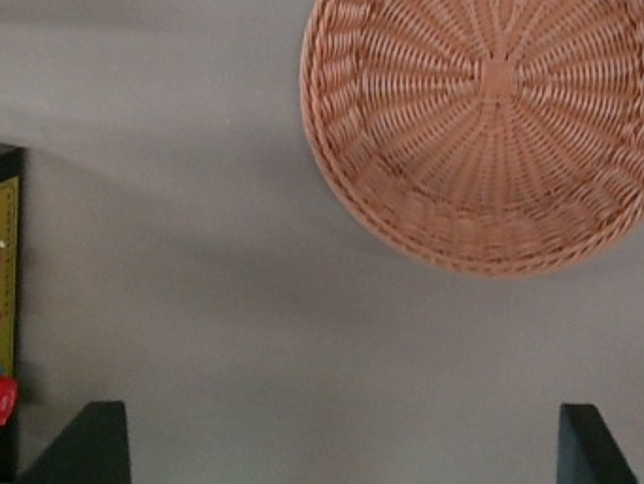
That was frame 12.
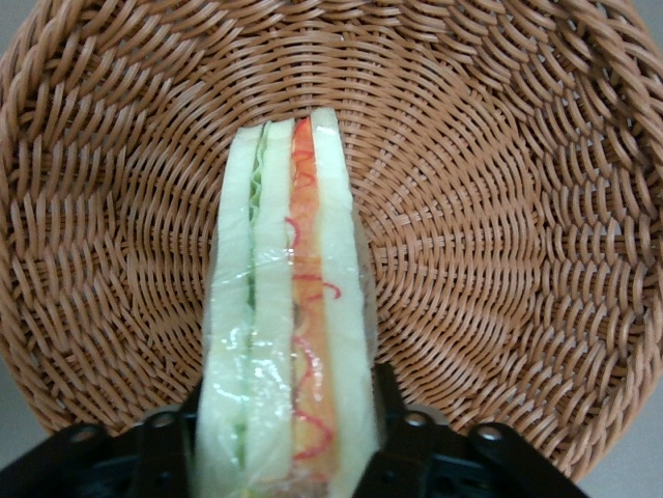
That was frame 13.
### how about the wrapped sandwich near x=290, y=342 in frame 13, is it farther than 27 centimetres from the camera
No

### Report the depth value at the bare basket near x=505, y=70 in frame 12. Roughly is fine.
About 55 centimetres

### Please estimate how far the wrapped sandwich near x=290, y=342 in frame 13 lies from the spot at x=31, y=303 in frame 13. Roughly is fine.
About 13 centimetres

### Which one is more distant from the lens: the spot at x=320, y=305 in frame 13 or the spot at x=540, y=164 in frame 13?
The spot at x=540, y=164 in frame 13

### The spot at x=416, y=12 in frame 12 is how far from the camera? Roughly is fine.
About 54 centimetres

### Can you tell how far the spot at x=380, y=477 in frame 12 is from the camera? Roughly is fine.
About 70 centimetres

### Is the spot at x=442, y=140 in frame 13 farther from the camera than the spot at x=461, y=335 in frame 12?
No

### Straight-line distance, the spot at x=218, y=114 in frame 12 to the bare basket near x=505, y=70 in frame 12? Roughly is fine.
About 24 centimetres

